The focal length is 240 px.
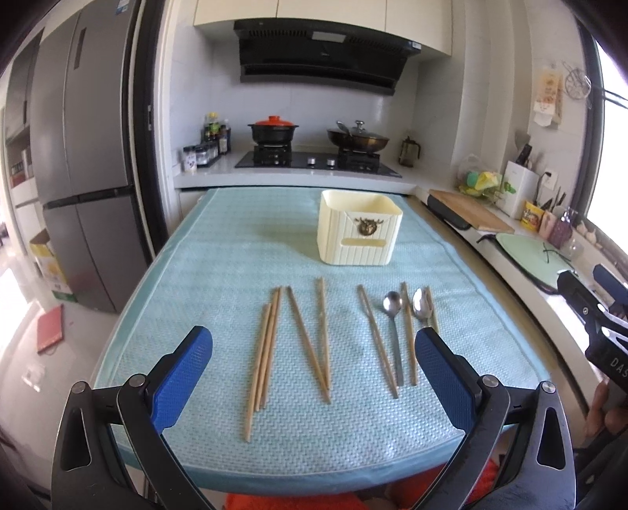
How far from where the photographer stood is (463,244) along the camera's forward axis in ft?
2.185

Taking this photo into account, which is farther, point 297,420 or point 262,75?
point 262,75

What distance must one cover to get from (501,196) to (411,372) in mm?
1046

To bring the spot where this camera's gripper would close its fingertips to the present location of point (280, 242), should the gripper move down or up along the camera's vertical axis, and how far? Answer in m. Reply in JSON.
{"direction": "up", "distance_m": 0.077}

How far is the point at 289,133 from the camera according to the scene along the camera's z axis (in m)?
1.050

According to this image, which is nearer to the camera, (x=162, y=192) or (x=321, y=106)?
(x=162, y=192)

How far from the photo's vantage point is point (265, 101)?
1.180 metres

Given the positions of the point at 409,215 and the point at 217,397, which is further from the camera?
the point at 409,215

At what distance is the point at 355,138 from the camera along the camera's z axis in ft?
3.273

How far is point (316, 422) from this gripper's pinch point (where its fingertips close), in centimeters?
19.2

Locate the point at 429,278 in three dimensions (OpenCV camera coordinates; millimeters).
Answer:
(267, 42, 506)

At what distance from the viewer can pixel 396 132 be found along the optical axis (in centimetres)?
134.2

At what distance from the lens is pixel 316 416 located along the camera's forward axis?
24.8 cm

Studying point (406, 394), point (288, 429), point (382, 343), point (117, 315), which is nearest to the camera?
point (288, 429)

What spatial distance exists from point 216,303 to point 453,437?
1.391 ft

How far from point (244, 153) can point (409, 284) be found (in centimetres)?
116.8

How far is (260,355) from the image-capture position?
0.314 meters

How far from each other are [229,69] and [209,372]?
1506 millimetres

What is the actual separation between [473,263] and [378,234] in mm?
345

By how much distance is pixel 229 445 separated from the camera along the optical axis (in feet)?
0.661

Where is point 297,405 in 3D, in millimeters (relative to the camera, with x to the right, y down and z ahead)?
(-18, 179, 260)

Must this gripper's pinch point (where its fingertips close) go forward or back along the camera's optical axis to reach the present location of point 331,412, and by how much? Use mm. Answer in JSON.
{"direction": "forward", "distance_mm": 122}

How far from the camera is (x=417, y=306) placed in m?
0.406

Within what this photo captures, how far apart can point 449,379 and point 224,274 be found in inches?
17.78

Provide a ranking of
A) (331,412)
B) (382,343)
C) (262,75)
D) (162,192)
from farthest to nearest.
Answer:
(262,75) > (162,192) > (382,343) > (331,412)

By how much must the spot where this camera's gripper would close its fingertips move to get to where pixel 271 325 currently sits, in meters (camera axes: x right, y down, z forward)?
(-0.063, 0.066, 0.233)

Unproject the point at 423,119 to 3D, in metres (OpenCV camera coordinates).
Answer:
(0.668, -0.844, 1.164)
